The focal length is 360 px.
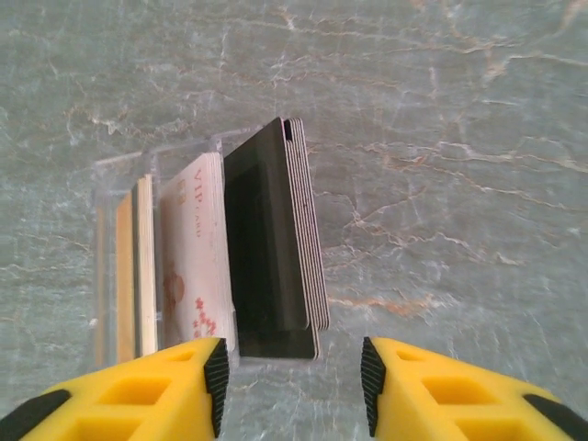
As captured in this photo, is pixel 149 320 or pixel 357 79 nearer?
pixel 149 320

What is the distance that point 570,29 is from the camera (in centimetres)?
23.7

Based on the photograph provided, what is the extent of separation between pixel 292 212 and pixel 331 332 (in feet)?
0.29

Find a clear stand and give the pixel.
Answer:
(156,158)

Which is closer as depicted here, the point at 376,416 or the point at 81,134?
the point at 376,416

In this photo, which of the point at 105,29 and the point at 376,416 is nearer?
the point at 376,416

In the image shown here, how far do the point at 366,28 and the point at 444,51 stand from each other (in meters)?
0.05

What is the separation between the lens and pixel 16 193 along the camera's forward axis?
8.80 inches

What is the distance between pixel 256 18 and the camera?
24.7 centimetres

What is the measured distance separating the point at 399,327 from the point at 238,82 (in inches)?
7.10

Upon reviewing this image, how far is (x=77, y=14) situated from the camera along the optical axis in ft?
0.83

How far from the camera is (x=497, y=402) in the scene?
0.06 meters

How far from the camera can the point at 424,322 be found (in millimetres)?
197

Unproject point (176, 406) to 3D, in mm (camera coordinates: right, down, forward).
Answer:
(-20, 33, 63)

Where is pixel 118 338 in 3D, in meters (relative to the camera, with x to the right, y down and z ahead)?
(-0.087, 0.060, 0.183)

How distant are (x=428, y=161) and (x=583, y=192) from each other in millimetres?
91

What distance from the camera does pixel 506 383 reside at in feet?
0.22

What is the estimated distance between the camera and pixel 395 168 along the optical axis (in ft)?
0.72
